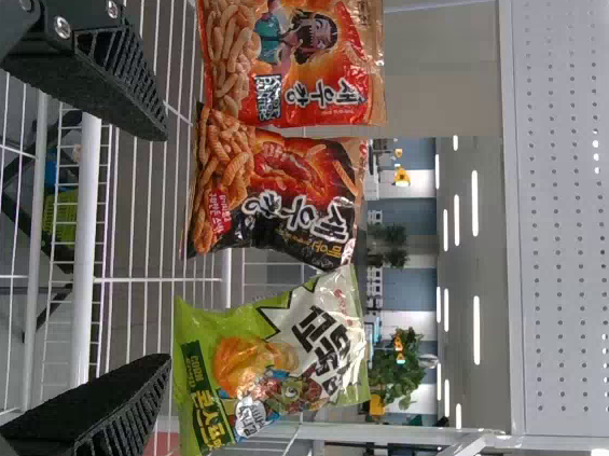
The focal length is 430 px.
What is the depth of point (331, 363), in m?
0.448
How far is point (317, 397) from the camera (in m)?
0.442
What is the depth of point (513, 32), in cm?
51.5
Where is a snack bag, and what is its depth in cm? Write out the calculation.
Pixel: (293, 56)
Edge pixels: (205, 58), (382, 58)
Apparent size = 382 - 205 = 177 px
Physical size ≈ 20.0 cm
Depth = focal length × physical size / apparent size = 430 × 20.0 / 177 = 48.6 cm
